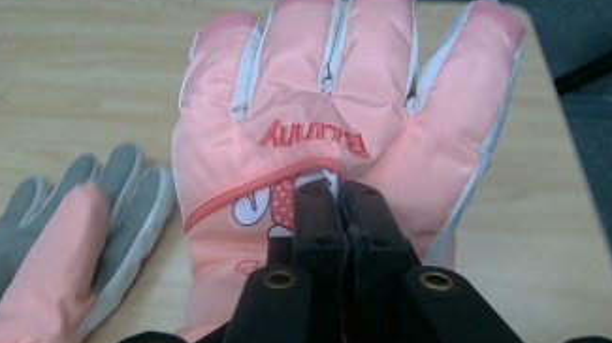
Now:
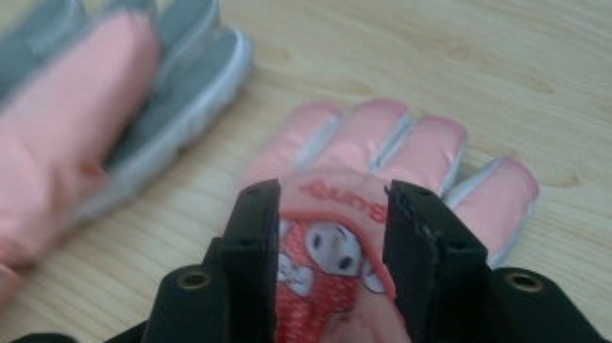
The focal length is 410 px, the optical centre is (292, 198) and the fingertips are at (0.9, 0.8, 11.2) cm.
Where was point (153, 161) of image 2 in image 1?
[124, 274]
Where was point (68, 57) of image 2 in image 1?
[48, 224]
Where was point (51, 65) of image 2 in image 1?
[38, 233]
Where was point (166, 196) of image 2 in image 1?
[141, 296]
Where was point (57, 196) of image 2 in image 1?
[66, 321]
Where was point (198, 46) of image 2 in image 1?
[133, 185]
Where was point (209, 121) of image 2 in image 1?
[156, 234]
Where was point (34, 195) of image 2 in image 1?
[52, 325]
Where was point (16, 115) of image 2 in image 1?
[25, 276]
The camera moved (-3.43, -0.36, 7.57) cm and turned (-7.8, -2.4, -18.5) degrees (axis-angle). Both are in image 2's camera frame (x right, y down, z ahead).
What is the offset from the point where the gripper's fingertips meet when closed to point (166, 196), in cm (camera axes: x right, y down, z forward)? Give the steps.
In image 1: (141, 296)
Lens distortion: small
Without the rotation = (141, 296) rotated by (7.8, 2.4, 18.5) degrees = (148, 190)
Shift in x = 148 - 166 = -18 px
Pixels from centre = 148 - 292 = -144 px
Depth = (focal length × move right - pixels from centre × move ahead) / shift = (410 × (-3.43) - (-144) × 7.57) / (-18) = (-1406.3 - (-1090.08)) / (-18) = -316.22 / (-18) = 17.6 cm
Right of the camera = (x - centre x) × depth / focal length = (166 - 292) × 17.6 / 410 = -5.4 cm
Down from the camera = (y - centre y) × depth / focal length = (196 - 198) × 17.6 / 410 = -0.1 cm
Offset = (right, down, depth) - fingertips = (-5.4, -0.1, 17.6) - (0.9, 0.8, 11.2) = (-6.3, -0.9, 6.4) cm
Would the fingertips close on that exact spot? no
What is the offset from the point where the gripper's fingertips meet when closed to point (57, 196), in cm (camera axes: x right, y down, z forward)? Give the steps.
In image 1: (66, 321)
Lens distortion: small
Without the rotation = (66, 321) rotated by (7.8, 2.4, 18.5) degrees = (74, 190)
Shift in x = 74 - 57 = 17 px
Pixels from centre = 74 - 292 = -218 px
Depth = (focal length × move right - pixels from centre × move ahead) / shift = (410 × (-3.43) - (-218) × 7.57) / 17 = (-1406.3 - (-1650.26)) / 17 = 243.96 / 17 = 14.4 cm
Right of the camera = (x - centre x) × depth / focal length = (57 - 292) × 14.4 / 410 = -8.3 cm
Down from the camera = (y - centre y) × depth / focal length = (196 - 198) × 14.4 / 410 = -0.1 cm
Offset = (right, down, depth) - fingertips = (-8.3, -0.1, 14.4) - (0.9, 0.8, 11.2) = (-9.2, -0.9, 3.2) cm
Would the fingertips close on that exact spot? no
